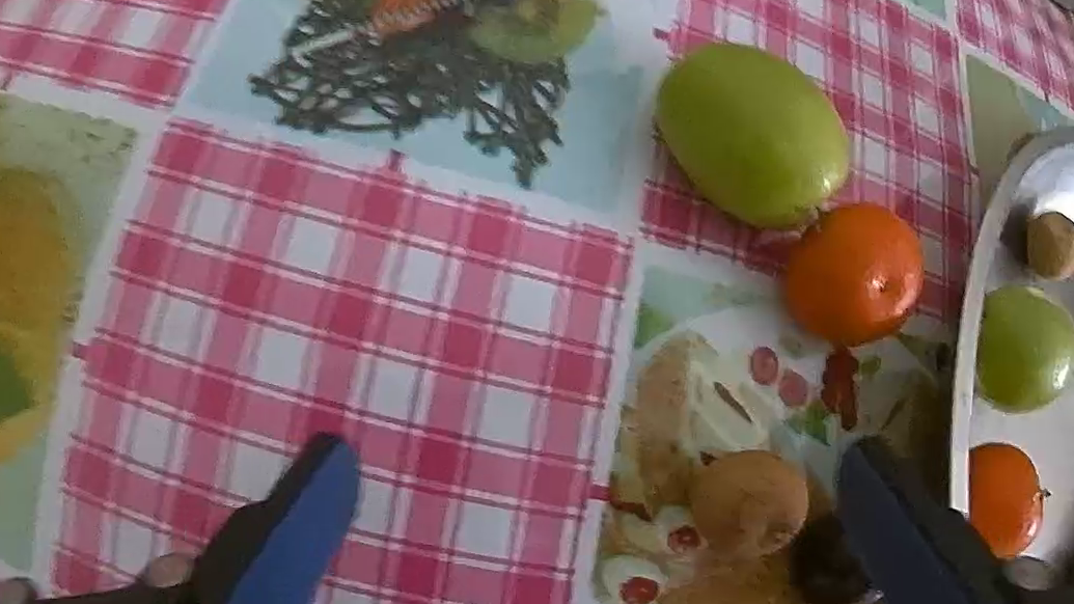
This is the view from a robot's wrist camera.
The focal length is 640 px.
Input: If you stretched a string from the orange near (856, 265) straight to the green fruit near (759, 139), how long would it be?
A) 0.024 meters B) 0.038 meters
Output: B)
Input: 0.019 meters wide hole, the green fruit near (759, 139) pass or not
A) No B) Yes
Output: A)
